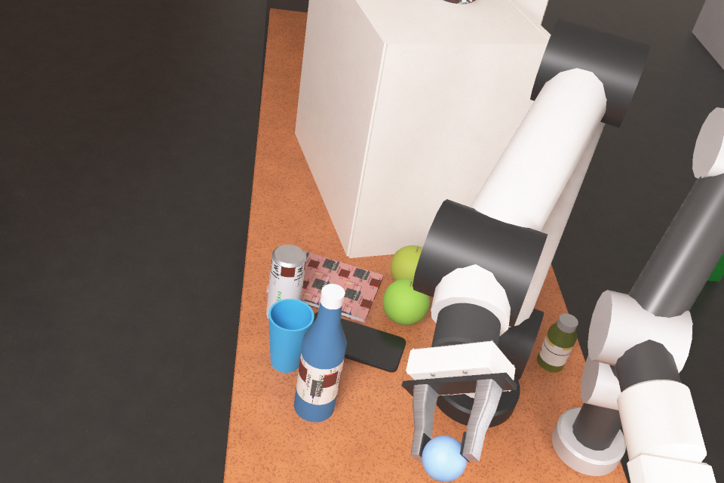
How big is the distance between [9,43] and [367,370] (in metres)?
2.59

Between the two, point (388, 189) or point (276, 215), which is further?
point (276, 215)

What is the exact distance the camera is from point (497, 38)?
1235 mm

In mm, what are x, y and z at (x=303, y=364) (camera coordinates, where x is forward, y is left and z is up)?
(1076, 80, -167)

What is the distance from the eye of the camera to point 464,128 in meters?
1.31

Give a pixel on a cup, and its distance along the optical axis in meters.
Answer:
(286, 339), 1.139 meters

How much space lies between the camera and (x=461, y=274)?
0.77m

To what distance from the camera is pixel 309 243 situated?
1.44 meters

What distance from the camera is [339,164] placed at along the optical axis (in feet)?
4.67

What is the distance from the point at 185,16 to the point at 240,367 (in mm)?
2737

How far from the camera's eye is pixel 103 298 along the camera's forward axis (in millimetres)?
2164

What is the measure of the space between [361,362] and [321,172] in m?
0.45

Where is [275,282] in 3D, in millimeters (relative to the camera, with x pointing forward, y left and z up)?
(1213, 133, -63)

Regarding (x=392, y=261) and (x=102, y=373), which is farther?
(x=102, y=373)

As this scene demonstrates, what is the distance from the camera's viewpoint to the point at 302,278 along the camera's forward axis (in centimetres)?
122.5

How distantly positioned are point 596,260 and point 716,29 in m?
2.14

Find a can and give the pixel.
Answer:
(286, 274)

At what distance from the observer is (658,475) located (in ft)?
2.39

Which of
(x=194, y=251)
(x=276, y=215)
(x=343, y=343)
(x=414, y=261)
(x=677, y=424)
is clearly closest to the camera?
(x=677, y=424)
